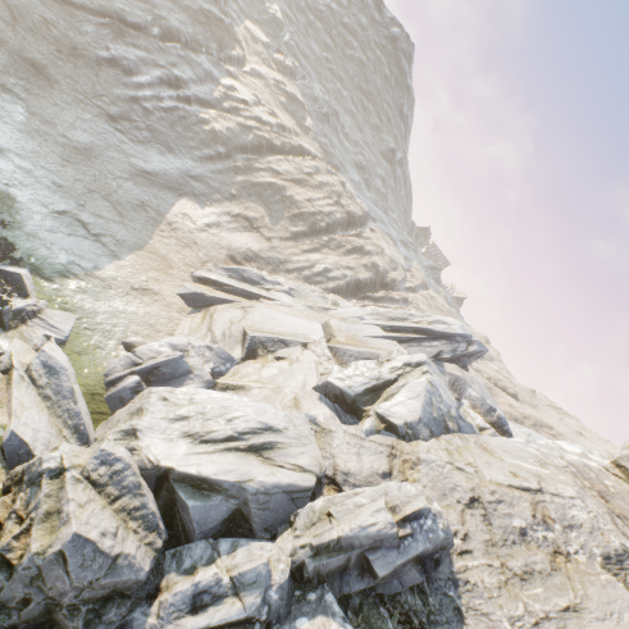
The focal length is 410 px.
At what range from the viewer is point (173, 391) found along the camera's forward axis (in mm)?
13428

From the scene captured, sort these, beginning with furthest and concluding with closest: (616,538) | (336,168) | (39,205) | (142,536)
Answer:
(336,168) → (39,205) → (616,538) → (142,536)

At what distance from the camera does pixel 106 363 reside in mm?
15324

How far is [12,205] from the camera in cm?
1741

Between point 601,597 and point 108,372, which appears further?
point 108,372

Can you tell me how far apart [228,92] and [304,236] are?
1544cm

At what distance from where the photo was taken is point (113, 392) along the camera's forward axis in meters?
14.2

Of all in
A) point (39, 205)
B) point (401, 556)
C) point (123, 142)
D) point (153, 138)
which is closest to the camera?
point (401, 556)

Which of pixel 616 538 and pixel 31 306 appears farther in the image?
pixel 31 306

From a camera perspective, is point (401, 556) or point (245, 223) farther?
point (245, 223)

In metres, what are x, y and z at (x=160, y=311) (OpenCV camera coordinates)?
(-7.50, -0.07, 20.05)

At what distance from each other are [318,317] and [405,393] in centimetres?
872

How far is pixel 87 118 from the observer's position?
25417 mm

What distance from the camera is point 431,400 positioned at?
1627cm

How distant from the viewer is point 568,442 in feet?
57.6

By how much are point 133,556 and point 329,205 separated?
121 ft

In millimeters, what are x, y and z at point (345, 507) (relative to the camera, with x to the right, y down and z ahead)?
(810, 5099, 10464)

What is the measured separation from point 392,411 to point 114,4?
3579 centimetres

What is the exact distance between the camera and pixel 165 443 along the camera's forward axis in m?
11.1

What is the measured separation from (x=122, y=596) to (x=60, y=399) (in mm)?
6243

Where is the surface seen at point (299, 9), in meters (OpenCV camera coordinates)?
(-2.64, -52.32, 74.22)

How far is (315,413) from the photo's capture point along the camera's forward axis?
15639 mm

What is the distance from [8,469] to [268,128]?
38979 mm
